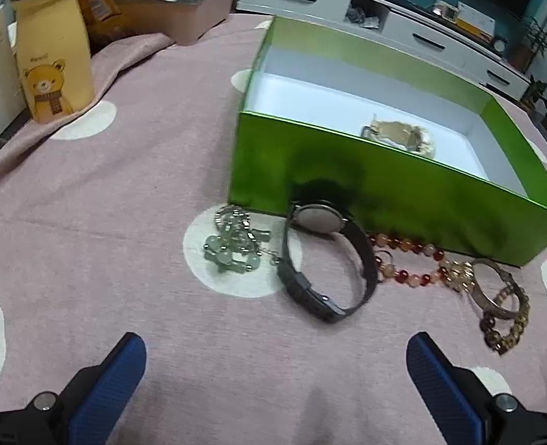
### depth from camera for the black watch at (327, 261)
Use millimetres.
It's about 200 mm away.

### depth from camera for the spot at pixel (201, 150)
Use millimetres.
It's about 240 mm away.

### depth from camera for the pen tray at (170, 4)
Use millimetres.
It's about 309 mm away.

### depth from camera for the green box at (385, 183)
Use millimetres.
It's about 181 mm away.

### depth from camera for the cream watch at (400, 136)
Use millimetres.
It's about 288 mm away.

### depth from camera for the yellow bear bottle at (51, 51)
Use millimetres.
It's about 188 mm away.

